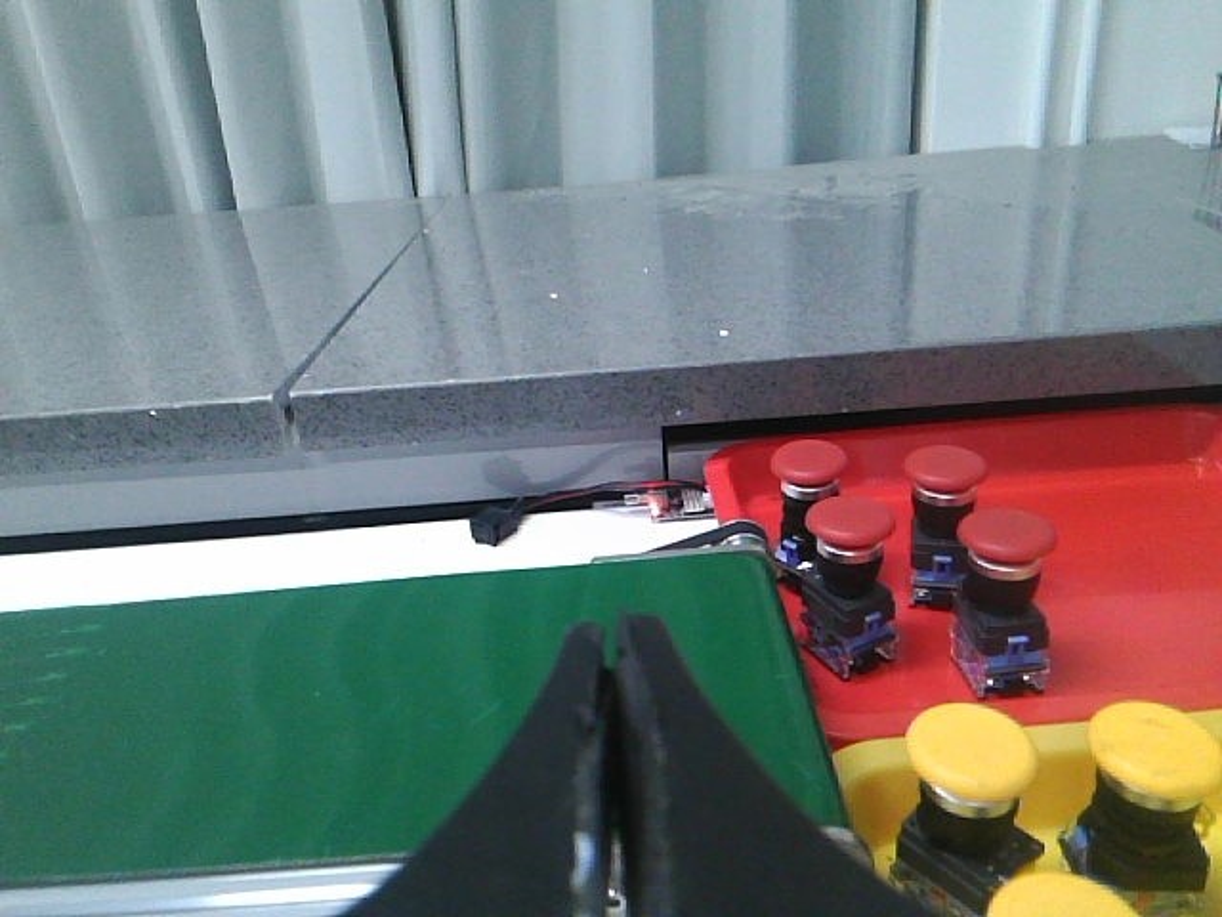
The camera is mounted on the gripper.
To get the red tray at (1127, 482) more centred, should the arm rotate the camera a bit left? No
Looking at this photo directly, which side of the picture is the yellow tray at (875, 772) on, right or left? Right
